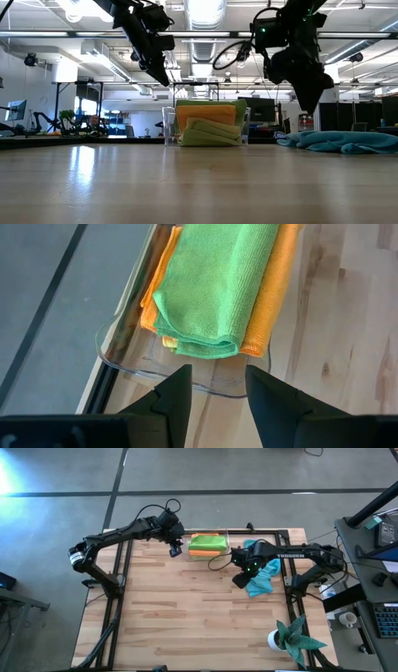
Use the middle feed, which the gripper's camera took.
How far ahead along the tool axis is the lime green towel at [214, 289] from the TCP? [meters] Use a full sentence.
Answer: The forward offset of the lime green towel at [214, 289] from the gripper's fingertips along the gripper's axis is 0.147 meters.
To center the gripper's aim on the lime green towel at [214, 289], which vertical direction in the camera picture? Use a full sentence.
Answer: In the wrist camera image, pointing straight at the lime green towel at [214, 289] requires the gripper to move up.
